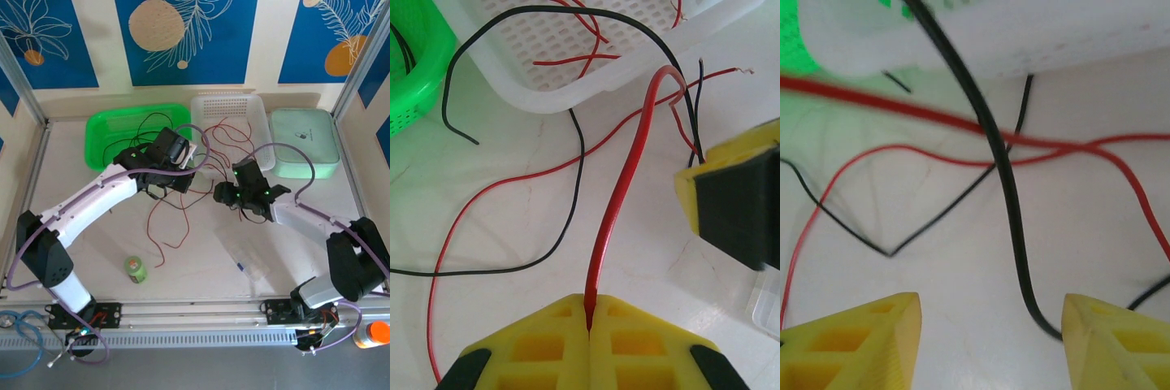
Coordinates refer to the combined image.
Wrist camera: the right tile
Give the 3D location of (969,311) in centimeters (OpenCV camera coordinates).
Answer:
(-0.3, 7.3, 19.9)

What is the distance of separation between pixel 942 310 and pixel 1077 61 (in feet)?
0.57

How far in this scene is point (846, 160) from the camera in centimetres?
26.7

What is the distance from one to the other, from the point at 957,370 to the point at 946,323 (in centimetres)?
2.9

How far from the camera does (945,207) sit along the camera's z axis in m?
0.21

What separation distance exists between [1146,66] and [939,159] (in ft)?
0.45

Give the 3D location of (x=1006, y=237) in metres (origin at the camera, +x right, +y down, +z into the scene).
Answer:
(0.019, 0.026, 0.192)

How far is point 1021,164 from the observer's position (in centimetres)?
19.1

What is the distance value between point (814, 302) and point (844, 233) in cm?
6.6

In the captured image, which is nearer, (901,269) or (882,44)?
(882,44)

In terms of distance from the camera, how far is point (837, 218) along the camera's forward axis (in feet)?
0.85

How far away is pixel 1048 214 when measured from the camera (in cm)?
18.1

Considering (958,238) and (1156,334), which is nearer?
(1156,334)

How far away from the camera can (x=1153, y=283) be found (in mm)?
153

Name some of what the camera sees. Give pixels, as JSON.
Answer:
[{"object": "smooth black cable", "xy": [1009, 203]}]

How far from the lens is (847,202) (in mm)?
261

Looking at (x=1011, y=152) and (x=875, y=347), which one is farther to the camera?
(x=1011, y=152)

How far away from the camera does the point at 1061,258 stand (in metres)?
0.18
